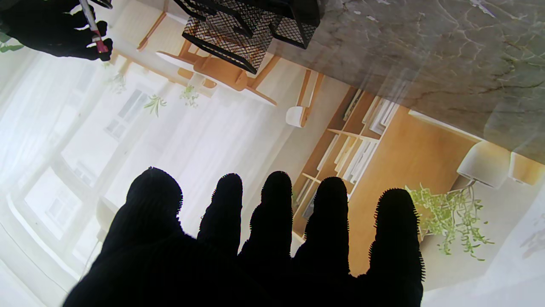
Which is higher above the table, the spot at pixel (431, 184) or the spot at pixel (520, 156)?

spot at pixel (431, 184)

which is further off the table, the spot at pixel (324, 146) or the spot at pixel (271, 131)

spot at pixel (271, 131)

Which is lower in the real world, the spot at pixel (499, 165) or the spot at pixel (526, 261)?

spot at pixel (499, 165)

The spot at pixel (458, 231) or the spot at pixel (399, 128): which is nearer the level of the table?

spot at pixel (399, 128)

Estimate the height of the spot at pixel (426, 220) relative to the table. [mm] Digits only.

183

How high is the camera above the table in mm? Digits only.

147

